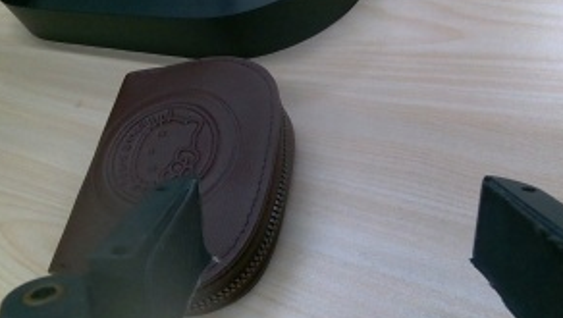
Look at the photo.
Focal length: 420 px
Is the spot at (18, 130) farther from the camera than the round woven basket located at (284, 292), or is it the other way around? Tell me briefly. I can't answer that: there isn't a round woven basket in the photo.
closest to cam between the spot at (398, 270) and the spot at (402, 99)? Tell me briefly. The spot at (398, 270), I think.
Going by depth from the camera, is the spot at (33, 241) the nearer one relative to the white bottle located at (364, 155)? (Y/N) I don't see any white bottle in this image.
